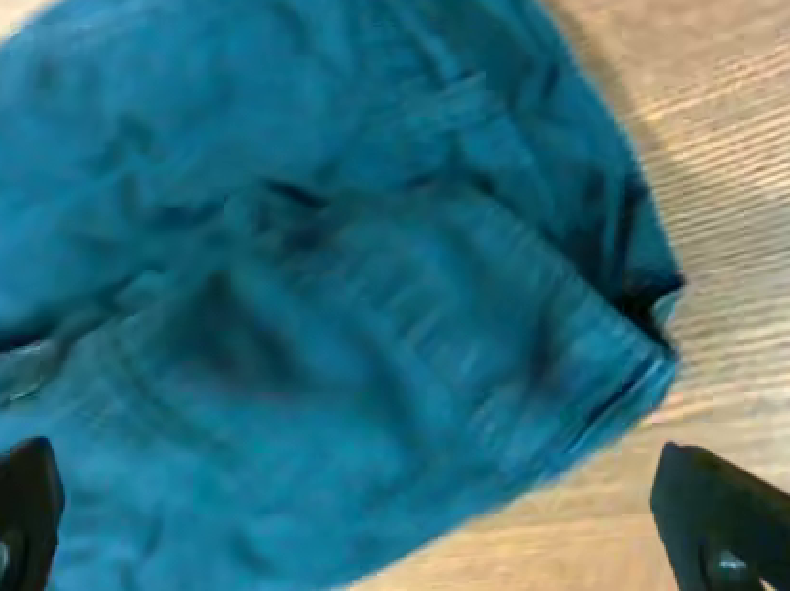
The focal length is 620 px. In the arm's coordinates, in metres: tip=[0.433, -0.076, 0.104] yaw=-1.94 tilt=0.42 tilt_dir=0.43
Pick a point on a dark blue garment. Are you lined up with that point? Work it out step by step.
Dark blue garment: at (247, 247)
Spot straight below the gripper: (473, 312)
Gap right in the picture ≈ -0.082 m
Gap up in the picture ≈ 0.014 m
Picture right, in the arm's axes = (cos(yaw), sin(yaw)) = (cos(-1.94), sin(-1.94)) = (-0.361, -0.933)
Picture up, in the arm's axes = (-sin(yaw), cos(yaw)) = (0.933, -0.361)
Move = gap right × picture right + gap up × picture up = -0.082 × (-0.361, -0.933) + 0.014 × (0.933, -0.361) = (0.043, 0.071) m
New position = tip + move = (0.433, -0.076) + (0.043, 0.071) = (0.476, -0.005) m
Distance to move = √(0.043² + 0.071²) = 0.083 m
Lined up (within 0.02 m)? 0.083 ≥ 0.02, so no
